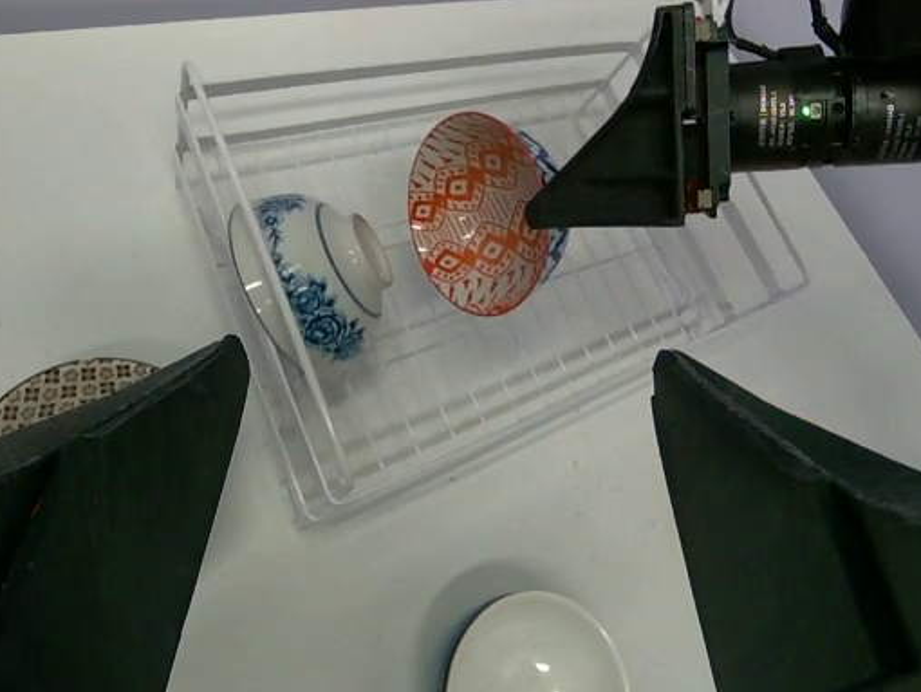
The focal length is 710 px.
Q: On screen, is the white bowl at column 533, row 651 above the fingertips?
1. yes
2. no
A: 2. no
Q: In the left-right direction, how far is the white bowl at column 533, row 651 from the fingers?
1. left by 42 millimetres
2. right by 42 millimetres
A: 2. right by 42 millimetres
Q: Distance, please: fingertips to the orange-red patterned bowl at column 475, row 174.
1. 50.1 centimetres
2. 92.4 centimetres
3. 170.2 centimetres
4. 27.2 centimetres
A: 4. 27.2 centimetres
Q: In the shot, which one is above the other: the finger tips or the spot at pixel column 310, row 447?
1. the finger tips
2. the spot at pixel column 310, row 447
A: 1. the finger tips
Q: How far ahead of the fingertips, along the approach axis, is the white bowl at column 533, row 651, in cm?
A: 1.9 centimetres.
